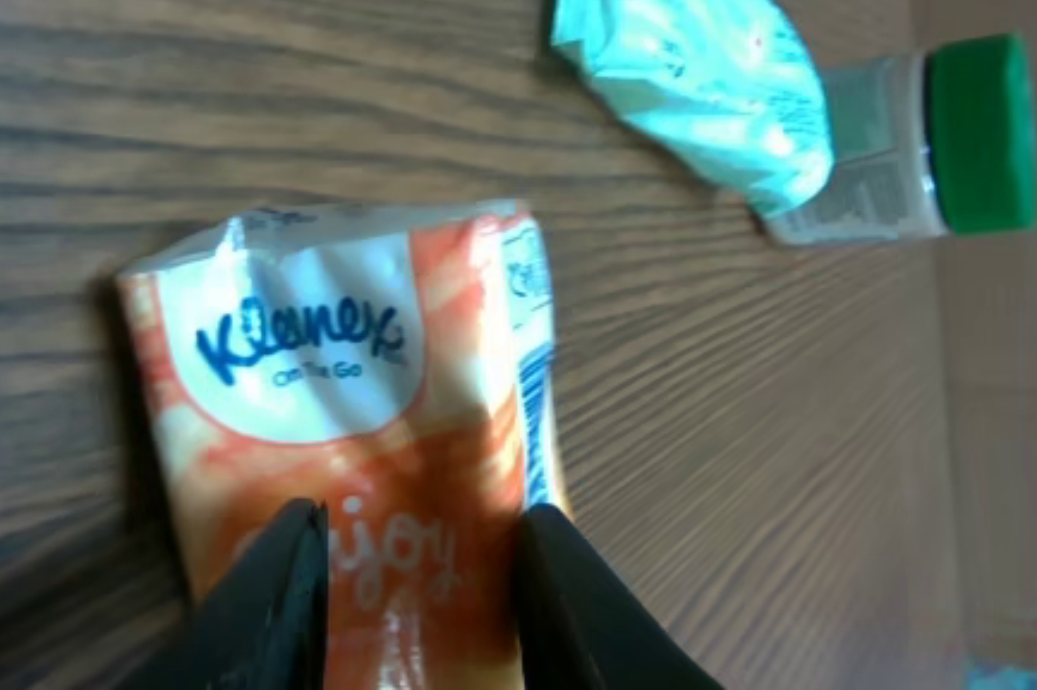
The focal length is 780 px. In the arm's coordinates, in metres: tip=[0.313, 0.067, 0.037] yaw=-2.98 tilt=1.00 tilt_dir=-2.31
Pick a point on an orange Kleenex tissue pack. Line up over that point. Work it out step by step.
Orange Kleenex tissue pack: pixel (338, 322)
Going straight down, the gripper lands at: (429, 540)
Gap right in the image ≈ -0.009 m
Gap up in the image ≈ 0.027 m
Image right, in the arm's axes = (cos(yaw), sin(yaw)) = (cos(-2.98), sin(-2.98)) = (-0.987, -0.161)
Image up, in the arm's axes = (-sin(yaw), cos(yaw)) = (0.161, -0.987)
Move = gap right × image right + gap up × image up = -0.009 × (-0.987, -0.161) + 0.027 × (0.161, -0.987) = (0.013, -0.025) m
New position = tip + move = (0.313, 0.067) + (0.013, -0.025) = (0.326, 0.042) m
Distance to move = √(0.013² + (-0.025)²) = 0.028 m
Lined up already (within 0.02 m)? 0.028 ≥ 0.02, so no
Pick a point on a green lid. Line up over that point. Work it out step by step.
Green lid: pixel (983, 147)
Going straight down, the gripper lands at: (429, 540)
Gap right in the image ≈ 0.211 m
Gap up in the image ≈ 0.087 m
Image right, in the arm's axes = (cos(yaw), sin(yaw)) = (cos(-2.98), sin(-2.98)) = (-0.987, -0.161)
Image up, in the arm's axes = (-sin(yaw), cos(yaw)) = (0.161, -0.987)
Move = gap right × image right + gap up × image up = 0.211 × (-0.987, -0.161) + 0.087 × (0.161, -0.987) = (-0.194, -0.120) m
New position = tip + move = (0.313, 0.067) + (-0.194, -0.120) = (0.119, -0.053) m
Distance to move = √((-0.194)² + (-0.120)²) = 0.228 m
Lined up already (within 0.02 m)? 0.228 ≥ 0.02, so no
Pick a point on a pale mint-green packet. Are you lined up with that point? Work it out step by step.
Pale mint-green packet: pixel (681, 41)
Going straight down, the gripper lands at: (429, 540)
Gap right in the image ≈ 0.111 m
Gap up in the image ≈ 0.102 m
Image right, in the arm's axes = (cos(yaw), sin(yaw)) = (cos(-2.98), sin(-2.98)) = (-0.987, -0.161)
Image up, in the arm's axes = (-sin(yaw), cos(yaw)) = (0.161, -0.987)
Move = gap right × image right + gap up × image up = 0.111 × (-0.987, -0.161) + 0.102 × (0.161, -0.987) = (-0.093, -0.119) m
New position = tip + move = (0.313, 0.067) + (-0.093, -0.119) = (0.220, -0.052) m
Distance to move = √((-0.093)² + (-0.119)²) = 0.151 m
Lined up (within 0.02 m)? 0.151 ≥ 0.02, so no
